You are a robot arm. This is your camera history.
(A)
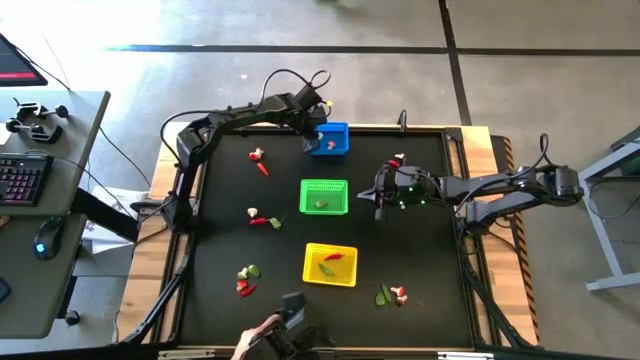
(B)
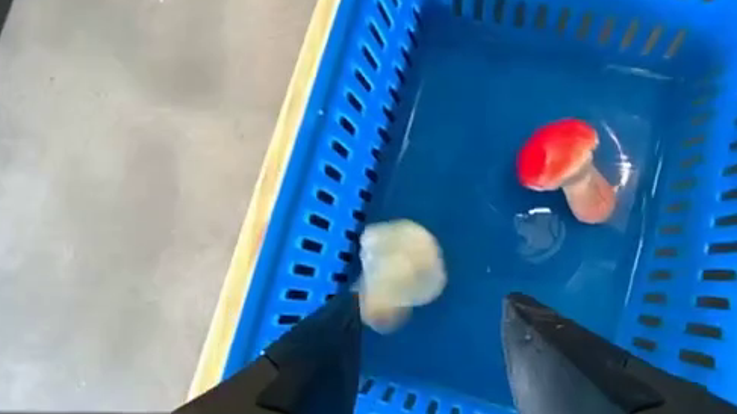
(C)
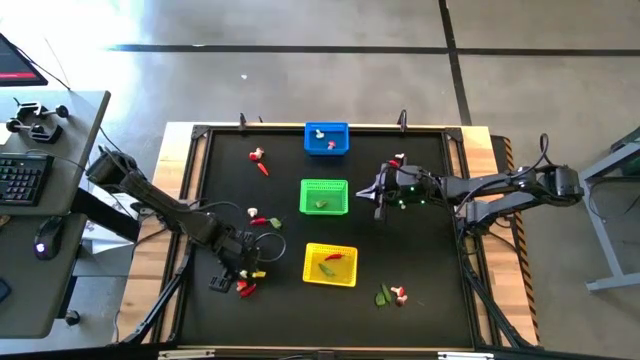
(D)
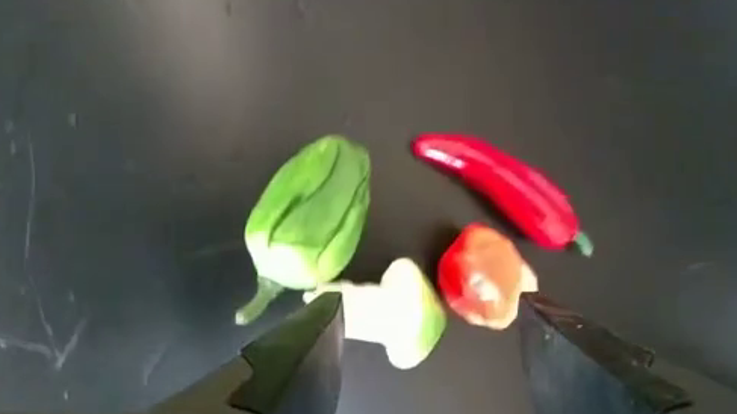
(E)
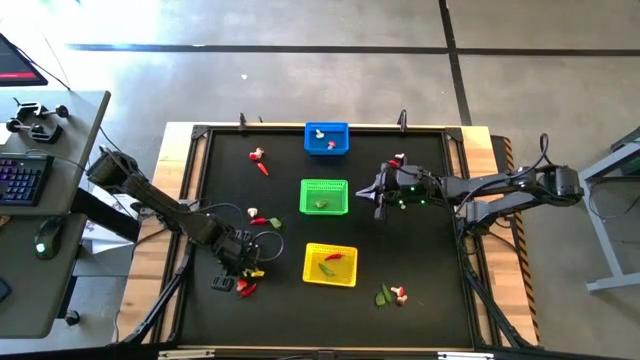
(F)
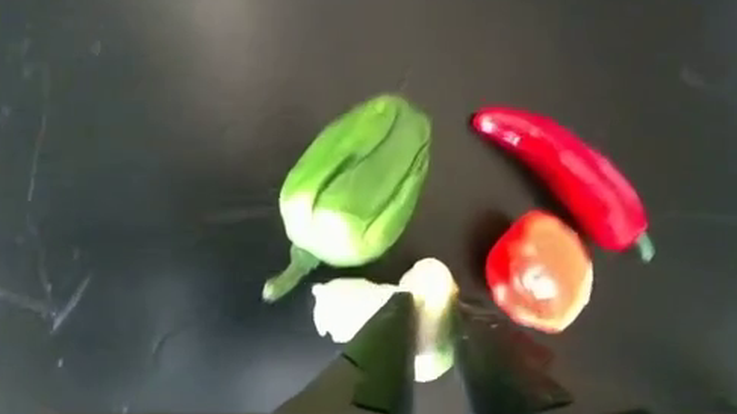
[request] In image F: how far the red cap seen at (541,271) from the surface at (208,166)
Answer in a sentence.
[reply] In the real scene, the red cap seen at (541,271) and the surface at (208,166) are separated by 76 millimeters, point to point.
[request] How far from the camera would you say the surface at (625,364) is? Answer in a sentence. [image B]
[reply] The camera sees the surface at (625,364) at a depth of 68 millimeters.
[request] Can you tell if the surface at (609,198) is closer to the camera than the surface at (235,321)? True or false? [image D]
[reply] false
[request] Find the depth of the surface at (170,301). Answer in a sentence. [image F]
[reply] In camera coordinates, the surface at (170,301) has a depth of 110 millimeters.
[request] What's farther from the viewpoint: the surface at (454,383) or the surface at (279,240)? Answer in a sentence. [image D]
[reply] Comparing how far the surface at (454,383) and the surface at (279,240) are from the camera, the farther is the surface at (454,383).
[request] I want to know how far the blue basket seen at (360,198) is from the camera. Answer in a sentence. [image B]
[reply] The distance from the camera to the blue basket seen at (360,198) is 156 millimeters.
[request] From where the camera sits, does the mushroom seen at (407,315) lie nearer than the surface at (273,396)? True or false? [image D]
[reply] false
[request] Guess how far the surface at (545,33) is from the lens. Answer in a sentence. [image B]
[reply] Judging by eye, the surface at (545,33) is 157 millimeters from the camera.
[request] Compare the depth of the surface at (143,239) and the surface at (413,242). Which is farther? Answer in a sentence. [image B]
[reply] In terms of distance to the camera, between the surface at (143,239) and the surface at (413,242) the larger belongs to the surface at (143,239).
